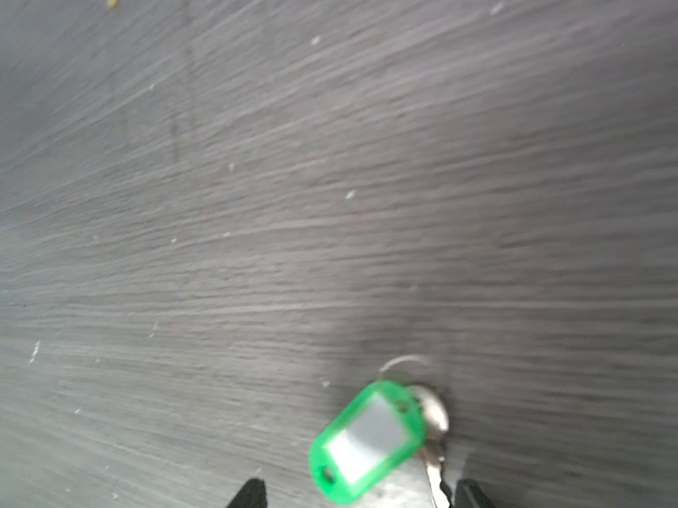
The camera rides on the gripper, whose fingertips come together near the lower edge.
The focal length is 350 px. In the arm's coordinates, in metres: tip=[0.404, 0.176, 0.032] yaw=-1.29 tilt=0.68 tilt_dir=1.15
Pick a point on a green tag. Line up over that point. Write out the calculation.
Green tag: pixel (377, 433)
Spot straight below the gripper: (372, 481)
Error right in the image ~ 0.002 m
Error up in the image ~ 0.014 m
Image right, in the arm's axes = (cos(yaw), sin(yaw)) = (cos(-1.29), sin(-1.29)) = (0.277, -0.961)
Image up, in the arm's axes = (-sin(yaw), cos(yaw)) = (0.961, 0.277)
Move = error right * image right + error up * image up = 0.002 * (0.277, -0.961) + 0.014 * (0.961, 0.277) = (0.014, 0.002) m
Goal = tip + move = (0.404, 0.176) + (0.014, 0.002) = (0.418, 0.178) m
Distance to move = sqrt(0.014**2 + 0.002**2) = 0.014 m
Lined up before the move (within 0.02 m)? 0.014 < 0.02, so yes
